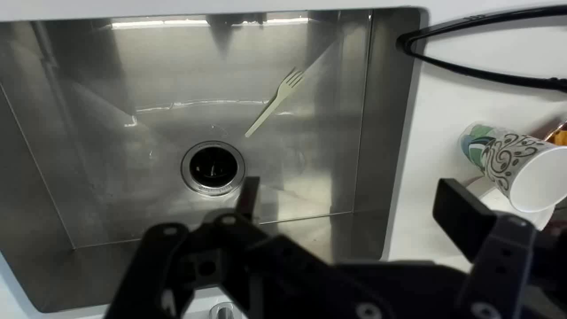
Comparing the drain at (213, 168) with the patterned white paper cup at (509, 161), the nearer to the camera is the patterned white paper cup.
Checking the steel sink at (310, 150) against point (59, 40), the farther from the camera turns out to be the steel sink at (310, 150).
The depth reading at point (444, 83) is 16.1in.
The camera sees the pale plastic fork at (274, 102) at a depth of 22.2in.
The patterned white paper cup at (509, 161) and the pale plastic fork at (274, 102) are 13.8in apart.
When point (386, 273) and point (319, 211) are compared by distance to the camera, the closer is point (386, 273).
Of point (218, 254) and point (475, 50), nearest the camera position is point (218, 254).
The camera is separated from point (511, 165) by 14.5in.
